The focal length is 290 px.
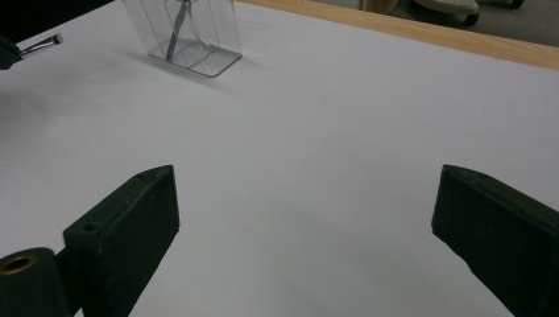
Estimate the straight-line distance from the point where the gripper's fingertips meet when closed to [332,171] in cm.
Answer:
12.9

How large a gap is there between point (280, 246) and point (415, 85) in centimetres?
22.2

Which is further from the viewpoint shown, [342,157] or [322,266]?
[342,157]

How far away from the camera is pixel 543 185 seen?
0.21 m

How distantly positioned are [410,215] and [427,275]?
4.2cm

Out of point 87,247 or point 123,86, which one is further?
point 123,86

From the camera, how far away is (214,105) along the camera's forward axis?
11.93 inches

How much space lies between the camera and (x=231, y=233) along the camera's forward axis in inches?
8.13

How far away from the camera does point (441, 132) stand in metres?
0.25

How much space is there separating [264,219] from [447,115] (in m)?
0.20

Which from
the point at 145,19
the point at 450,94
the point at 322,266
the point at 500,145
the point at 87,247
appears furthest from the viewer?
the point at 145,19

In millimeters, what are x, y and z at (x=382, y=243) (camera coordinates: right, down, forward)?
(70, 58, 193)

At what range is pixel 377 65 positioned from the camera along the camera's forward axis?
0.33 meters

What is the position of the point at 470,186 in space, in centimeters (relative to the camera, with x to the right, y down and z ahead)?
(5.3, 0.8, 7.9)

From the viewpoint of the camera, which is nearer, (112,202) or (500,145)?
(112,202)

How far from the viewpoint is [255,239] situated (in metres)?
0.20

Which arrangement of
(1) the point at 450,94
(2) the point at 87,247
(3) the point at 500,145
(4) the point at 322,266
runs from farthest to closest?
(1) the point at 450,94
(3) the point at 500,145
(4) the point at 322,266
(2) the point at 87,247

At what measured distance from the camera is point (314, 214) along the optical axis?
0.692 ft

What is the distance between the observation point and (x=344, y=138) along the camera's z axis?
25.8 centimetres

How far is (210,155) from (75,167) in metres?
0.12

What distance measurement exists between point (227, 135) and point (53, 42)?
20.3 centimetres

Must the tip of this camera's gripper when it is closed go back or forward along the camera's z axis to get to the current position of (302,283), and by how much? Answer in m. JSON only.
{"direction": "forward", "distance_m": 0.068}

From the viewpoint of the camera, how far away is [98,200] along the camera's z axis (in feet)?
0.76

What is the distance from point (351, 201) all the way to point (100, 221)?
181 mm

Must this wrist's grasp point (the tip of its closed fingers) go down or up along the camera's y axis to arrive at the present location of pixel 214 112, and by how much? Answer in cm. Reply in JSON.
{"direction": "up", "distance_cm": 5.3}

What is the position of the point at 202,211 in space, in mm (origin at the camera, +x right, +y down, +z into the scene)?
(-59, 41, 220)

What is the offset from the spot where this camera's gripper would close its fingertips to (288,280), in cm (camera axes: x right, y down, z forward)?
(-0.3, 7.1, 7.0)
